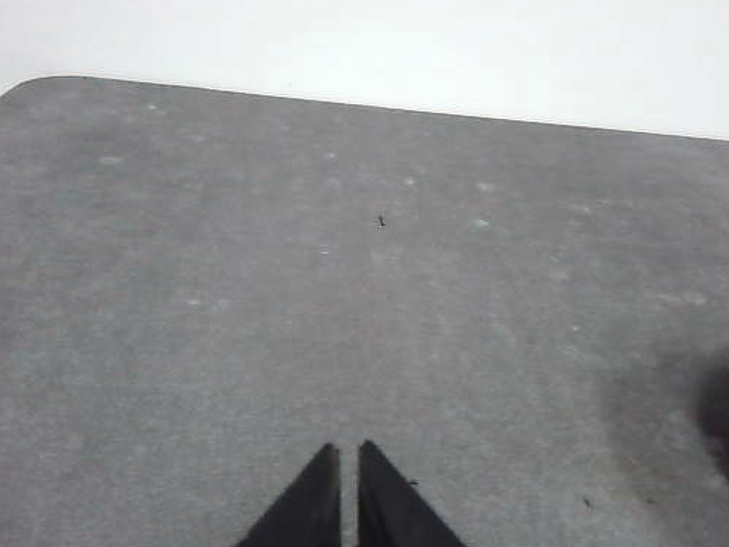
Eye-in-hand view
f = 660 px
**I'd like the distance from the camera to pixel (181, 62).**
69.2cm

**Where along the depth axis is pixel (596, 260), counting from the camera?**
47.3cm

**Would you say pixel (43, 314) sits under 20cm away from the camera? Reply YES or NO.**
NO

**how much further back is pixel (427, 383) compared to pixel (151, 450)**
5.9cm

